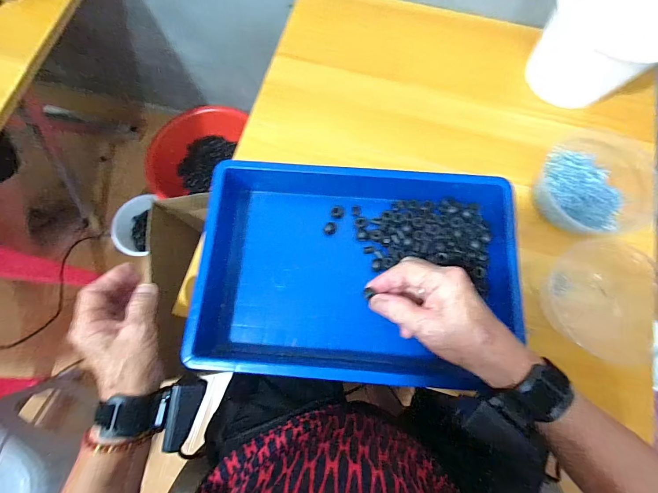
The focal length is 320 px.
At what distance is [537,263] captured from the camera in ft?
1.37

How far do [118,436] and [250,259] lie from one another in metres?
0.22

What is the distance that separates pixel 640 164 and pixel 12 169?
1.20 meters

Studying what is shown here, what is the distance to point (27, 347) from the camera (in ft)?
2.92

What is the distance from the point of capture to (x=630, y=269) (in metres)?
0.40

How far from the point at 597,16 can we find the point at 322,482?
25.57 inches

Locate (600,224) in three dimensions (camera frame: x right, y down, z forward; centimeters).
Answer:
(35.2, -2.8, 41.2)

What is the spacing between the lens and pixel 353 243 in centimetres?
42.4

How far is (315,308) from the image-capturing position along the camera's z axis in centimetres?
41.2

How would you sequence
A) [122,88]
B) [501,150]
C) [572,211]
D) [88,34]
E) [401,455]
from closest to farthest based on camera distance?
[401,455], [572,211], [501,150], [88,34], [122,88]

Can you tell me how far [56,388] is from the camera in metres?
0.86

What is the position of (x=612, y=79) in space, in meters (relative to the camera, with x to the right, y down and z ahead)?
(0.402, -0.236, 0.449)

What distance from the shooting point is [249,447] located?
39.9 centimetres

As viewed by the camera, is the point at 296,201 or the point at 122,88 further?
the point at 122,88

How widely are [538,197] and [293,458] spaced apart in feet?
1.47

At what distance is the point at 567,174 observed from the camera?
0.42 metres

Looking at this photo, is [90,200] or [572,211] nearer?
[572,211]

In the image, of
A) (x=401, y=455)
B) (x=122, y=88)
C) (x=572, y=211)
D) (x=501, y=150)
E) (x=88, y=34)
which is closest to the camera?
(x=401, y=455)

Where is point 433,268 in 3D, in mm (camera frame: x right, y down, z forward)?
(97, 21, 295)

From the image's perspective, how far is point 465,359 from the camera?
27.5 centimetres

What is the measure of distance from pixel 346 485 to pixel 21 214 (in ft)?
3.10

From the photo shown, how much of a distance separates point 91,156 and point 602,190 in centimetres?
123.5

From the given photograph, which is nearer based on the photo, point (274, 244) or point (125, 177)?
point (274, 244)
